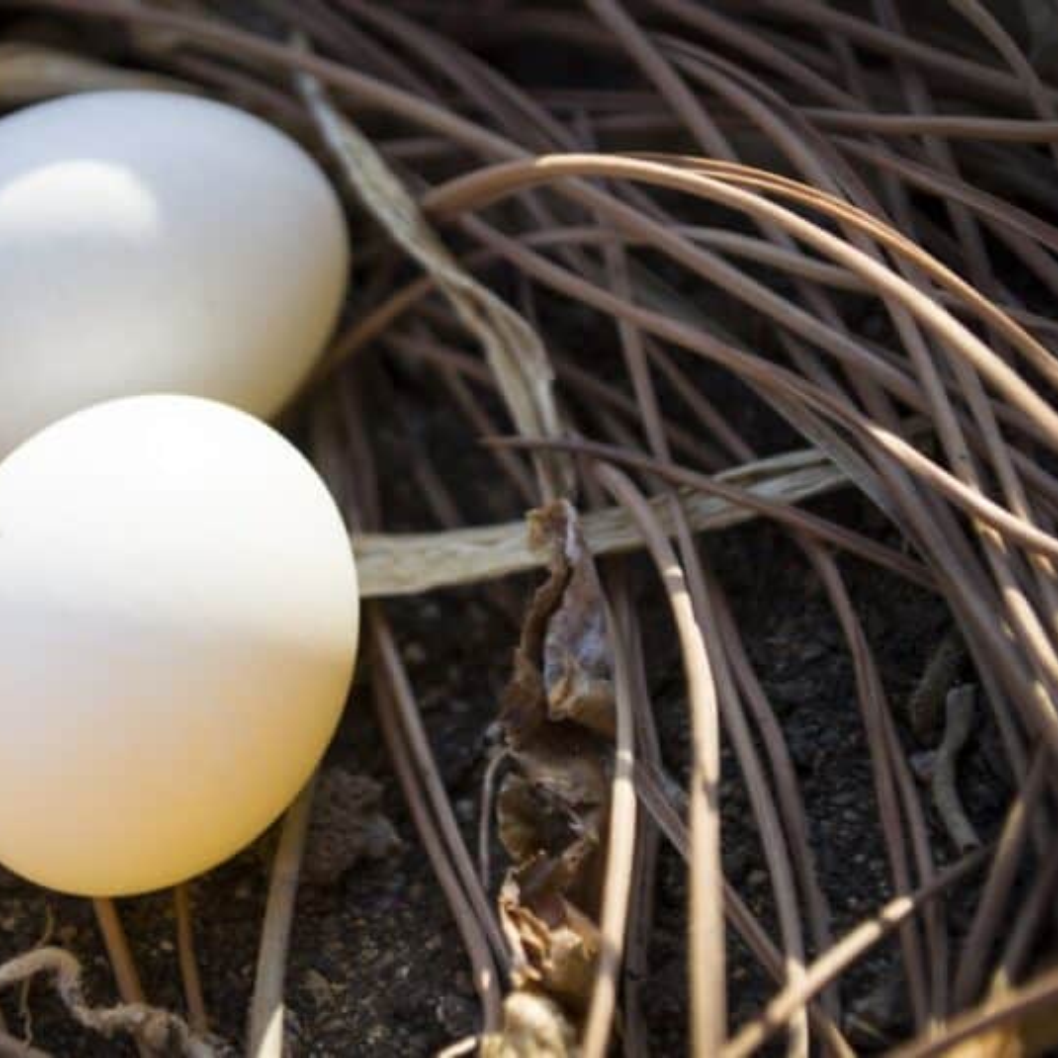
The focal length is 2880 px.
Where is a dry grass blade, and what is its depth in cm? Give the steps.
Location: (596, 525)
Opposite edges: (362, 574), (843, 477)
Apparent size = sqrt((843 - 362)^2 + (574 - 477)^2) = 491 px
Real size: about 3.7 cm
Depth = focal length * real size / apparent size = 2880 * 3.7 / 491 = 21.7 cm
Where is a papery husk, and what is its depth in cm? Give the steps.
Location: (558, 766)
Opposite edges: (527, 1051), (566, 503)
Apparent size = sqrt((566 - 527)^2 + (1051 - 503)^2) = 549 px
Real size: about 3.8 cm
Depth = focal length * real size / apparent size = 2880 * 3.8 / 549 = 19.9 cm
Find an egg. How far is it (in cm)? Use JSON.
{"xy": [86, 273], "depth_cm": 21.6}
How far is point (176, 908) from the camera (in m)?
0.21
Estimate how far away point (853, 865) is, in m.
0.20
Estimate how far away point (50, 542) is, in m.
0.20
